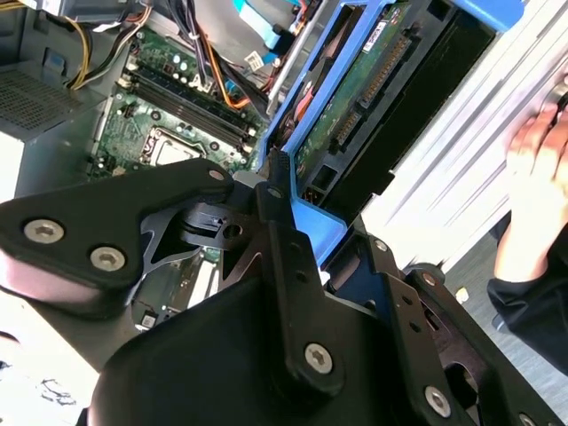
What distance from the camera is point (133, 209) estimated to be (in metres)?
0.080

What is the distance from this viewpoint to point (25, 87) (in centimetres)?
33.8

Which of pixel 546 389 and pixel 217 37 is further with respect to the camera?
pixel 546 389

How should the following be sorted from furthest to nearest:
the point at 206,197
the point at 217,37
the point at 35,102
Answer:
the point at 217,37 > the point at 35,102 > the point at 206,197

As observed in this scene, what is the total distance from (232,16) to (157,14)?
0.253 feet

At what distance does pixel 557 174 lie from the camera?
0.392 m

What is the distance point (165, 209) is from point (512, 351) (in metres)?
2.354

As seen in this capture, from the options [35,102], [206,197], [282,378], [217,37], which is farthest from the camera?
[217,37]

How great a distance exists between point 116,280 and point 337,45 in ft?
0.497

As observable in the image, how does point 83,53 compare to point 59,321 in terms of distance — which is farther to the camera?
point 83,53

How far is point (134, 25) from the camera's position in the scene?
13.80 inches

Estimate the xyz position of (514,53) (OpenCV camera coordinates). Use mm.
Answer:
(255, -174, 384)

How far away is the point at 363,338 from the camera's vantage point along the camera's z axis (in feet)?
0.270

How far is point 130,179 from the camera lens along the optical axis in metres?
0.088

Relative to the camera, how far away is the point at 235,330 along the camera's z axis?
0.068 m

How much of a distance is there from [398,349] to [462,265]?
5.688ft

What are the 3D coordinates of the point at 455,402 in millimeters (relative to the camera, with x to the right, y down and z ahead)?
(35, 39, 71)

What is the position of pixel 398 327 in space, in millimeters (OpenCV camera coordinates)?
(27, 27, 83)

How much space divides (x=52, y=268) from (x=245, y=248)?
0.058 m

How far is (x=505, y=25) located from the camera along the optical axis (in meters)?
0.101

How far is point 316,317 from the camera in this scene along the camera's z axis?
7.2 centimetres

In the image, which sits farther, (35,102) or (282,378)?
(35,102)

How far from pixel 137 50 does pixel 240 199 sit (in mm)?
339
